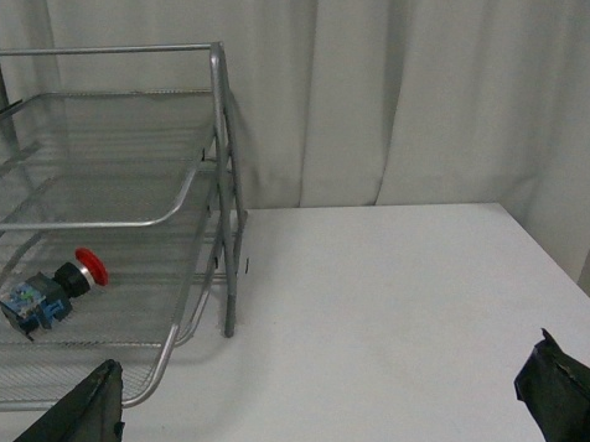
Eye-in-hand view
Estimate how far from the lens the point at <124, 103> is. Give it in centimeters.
64.4
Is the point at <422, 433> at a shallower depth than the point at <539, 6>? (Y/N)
Y
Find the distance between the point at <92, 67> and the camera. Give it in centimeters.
62.2
